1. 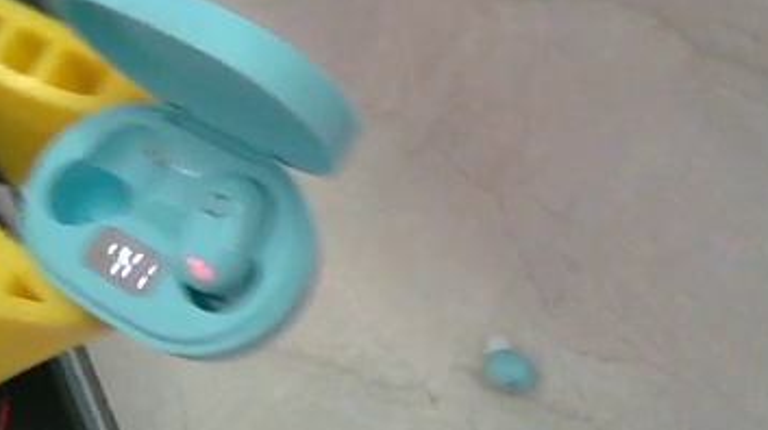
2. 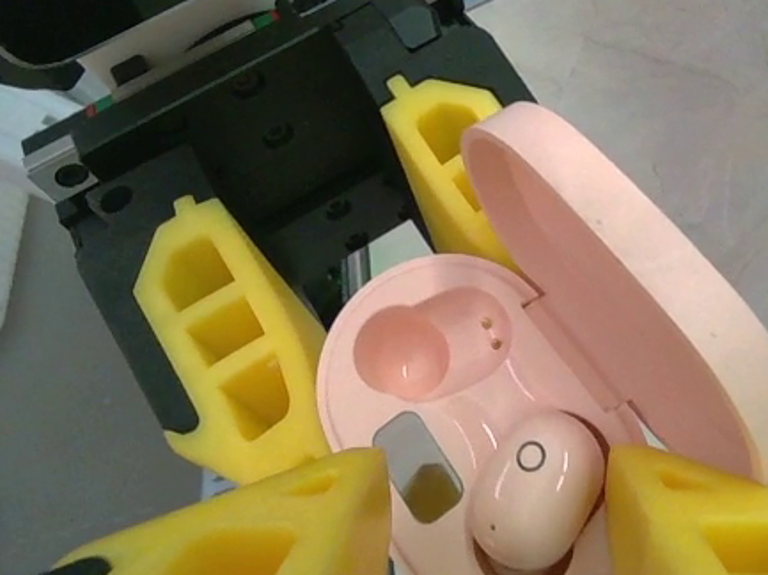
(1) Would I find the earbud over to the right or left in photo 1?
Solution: Left.
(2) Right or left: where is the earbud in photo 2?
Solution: Right.
